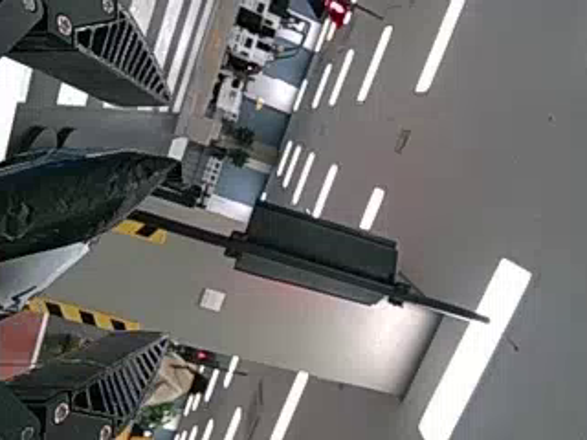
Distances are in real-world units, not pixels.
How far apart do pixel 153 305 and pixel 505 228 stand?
212.6cm

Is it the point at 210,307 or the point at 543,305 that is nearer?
the point at 543,305

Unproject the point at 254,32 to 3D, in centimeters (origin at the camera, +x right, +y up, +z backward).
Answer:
(-75.5, 365.7, -771.3)

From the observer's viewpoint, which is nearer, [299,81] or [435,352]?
[435,352]

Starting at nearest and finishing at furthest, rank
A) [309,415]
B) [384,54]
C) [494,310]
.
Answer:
[494,310], [309,415], [384,54]

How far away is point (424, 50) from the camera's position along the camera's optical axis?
4.318 metres

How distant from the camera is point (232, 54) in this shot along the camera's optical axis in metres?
7.744

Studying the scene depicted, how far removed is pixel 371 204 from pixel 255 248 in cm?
292.4

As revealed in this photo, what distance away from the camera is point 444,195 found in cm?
304.7

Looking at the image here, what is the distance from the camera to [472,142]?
2921 mm

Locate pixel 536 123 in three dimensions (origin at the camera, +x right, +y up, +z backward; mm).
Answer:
(1482, 588, -2325)

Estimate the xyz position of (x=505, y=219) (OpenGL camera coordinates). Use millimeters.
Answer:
(1292, 5, -2344)

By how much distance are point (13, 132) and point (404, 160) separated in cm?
316.5

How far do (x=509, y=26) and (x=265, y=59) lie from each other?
575.4cm

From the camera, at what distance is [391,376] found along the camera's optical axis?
8.653 feet

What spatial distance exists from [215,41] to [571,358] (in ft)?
17.891

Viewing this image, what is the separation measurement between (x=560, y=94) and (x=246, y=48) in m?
6.564

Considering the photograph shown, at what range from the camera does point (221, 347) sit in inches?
95.87

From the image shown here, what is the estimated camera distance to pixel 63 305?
2.263 metres

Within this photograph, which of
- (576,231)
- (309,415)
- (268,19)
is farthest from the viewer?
(268,19)

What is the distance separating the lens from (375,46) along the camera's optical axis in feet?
19.672

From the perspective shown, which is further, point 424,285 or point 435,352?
point 424,285

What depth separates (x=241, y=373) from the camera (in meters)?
5.689
